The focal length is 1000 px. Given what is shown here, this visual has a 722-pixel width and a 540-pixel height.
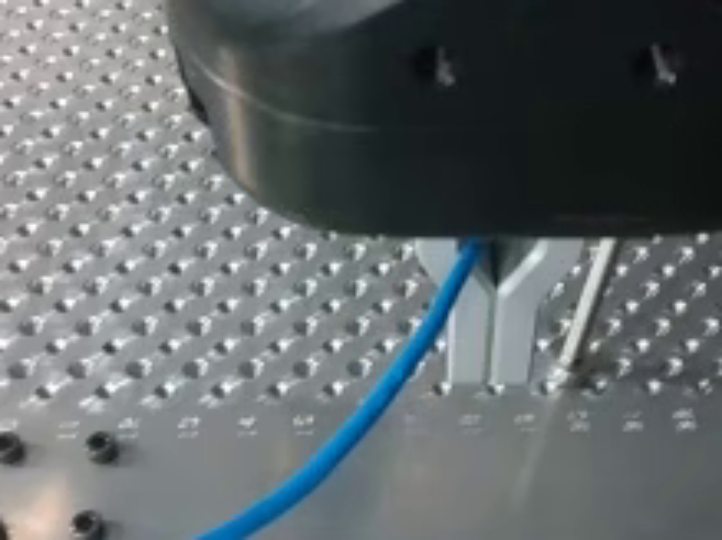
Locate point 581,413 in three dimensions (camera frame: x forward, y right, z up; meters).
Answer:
(0.362, 0.081, -0.053)

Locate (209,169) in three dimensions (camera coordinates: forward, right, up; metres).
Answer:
(0.441, -0.066, 0.043)

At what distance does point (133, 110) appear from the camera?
0.465m

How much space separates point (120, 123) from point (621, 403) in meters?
0.254

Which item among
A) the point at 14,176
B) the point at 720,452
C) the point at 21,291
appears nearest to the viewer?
the point at 720,452

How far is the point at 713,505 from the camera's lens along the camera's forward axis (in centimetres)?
33.8

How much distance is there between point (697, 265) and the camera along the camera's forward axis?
0.417 metres

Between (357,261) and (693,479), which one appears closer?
(693,479)

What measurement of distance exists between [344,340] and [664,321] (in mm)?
129

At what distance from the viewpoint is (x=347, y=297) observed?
395 mm

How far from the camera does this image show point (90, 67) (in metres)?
0.489

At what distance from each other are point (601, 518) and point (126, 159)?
0.251 m

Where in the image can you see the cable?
[255,515]

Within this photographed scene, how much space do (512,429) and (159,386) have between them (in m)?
0.128

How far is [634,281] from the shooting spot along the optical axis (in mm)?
409

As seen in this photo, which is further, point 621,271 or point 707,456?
point 621,271

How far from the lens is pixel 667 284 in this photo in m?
0.408

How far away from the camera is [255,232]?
416mm
